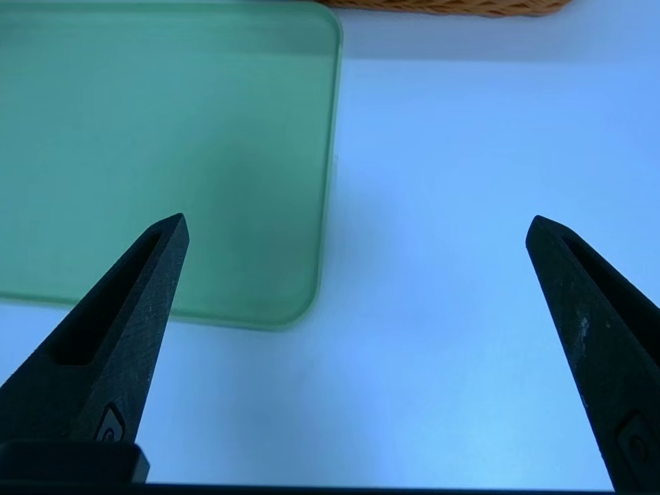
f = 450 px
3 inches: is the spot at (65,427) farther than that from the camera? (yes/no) no
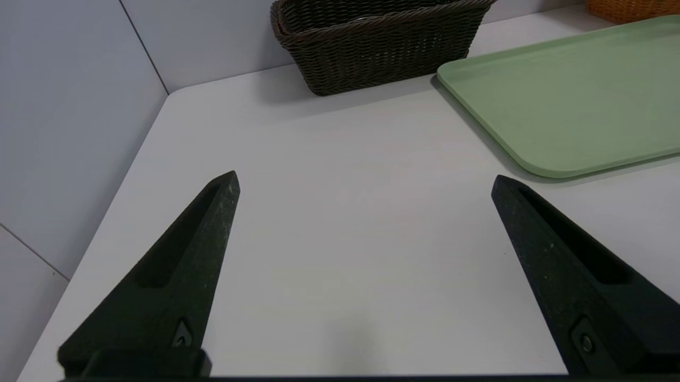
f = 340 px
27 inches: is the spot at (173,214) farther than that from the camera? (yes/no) no
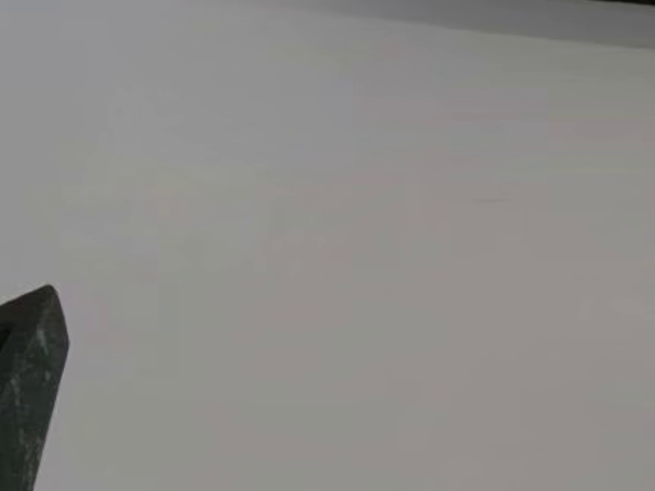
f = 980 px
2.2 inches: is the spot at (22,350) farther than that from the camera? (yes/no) yes
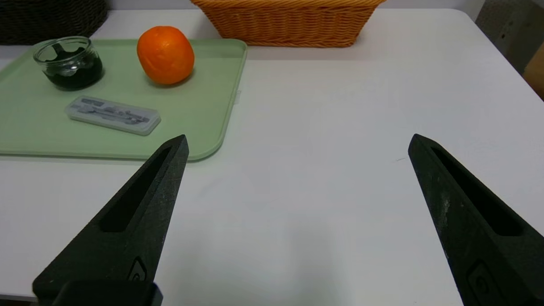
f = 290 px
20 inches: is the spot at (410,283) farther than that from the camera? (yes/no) no
